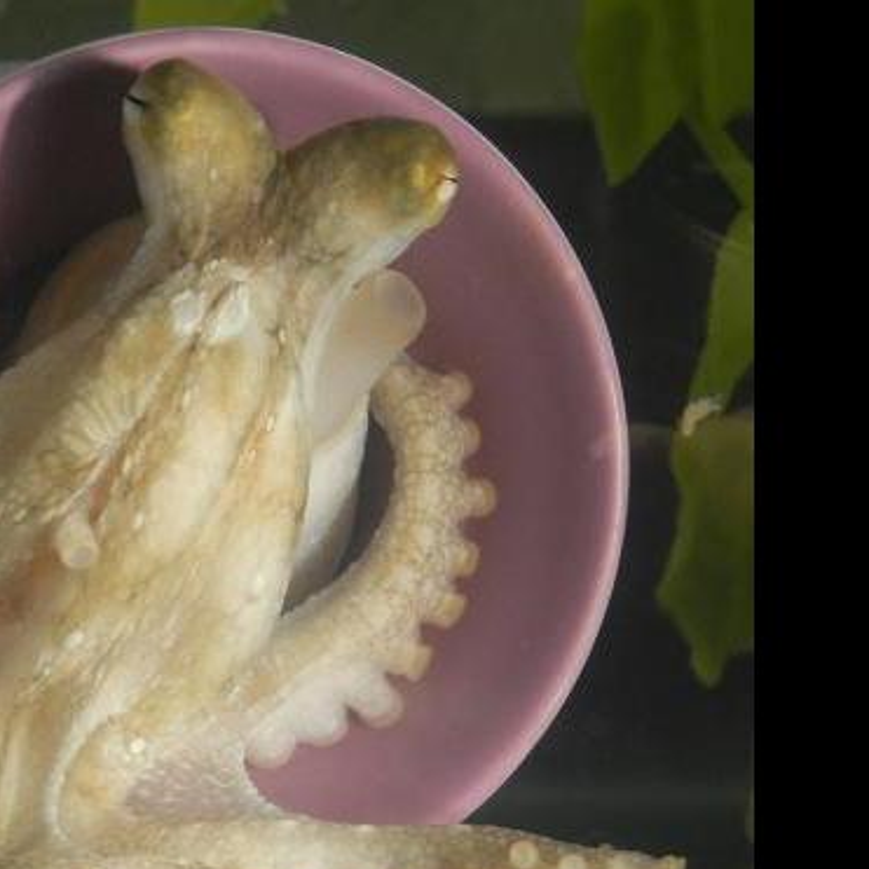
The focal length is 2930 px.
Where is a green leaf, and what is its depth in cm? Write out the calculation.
Pixel: (713, 542)
Endpoints: (708, 685), (717, 415)
Apparent size = √((717 - 708)² + (685 - 415)²) = 270 px
Physical size ≈ 3.0 cm
Depth = focal length · physical size / apparent size = 2930 · 3.0 / 270 = 32.6 cm
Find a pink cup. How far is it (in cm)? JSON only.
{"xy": [471, 324], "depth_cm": 28.8}
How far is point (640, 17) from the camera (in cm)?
31.8
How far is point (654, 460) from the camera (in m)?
0.335
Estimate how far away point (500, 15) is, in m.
0.343
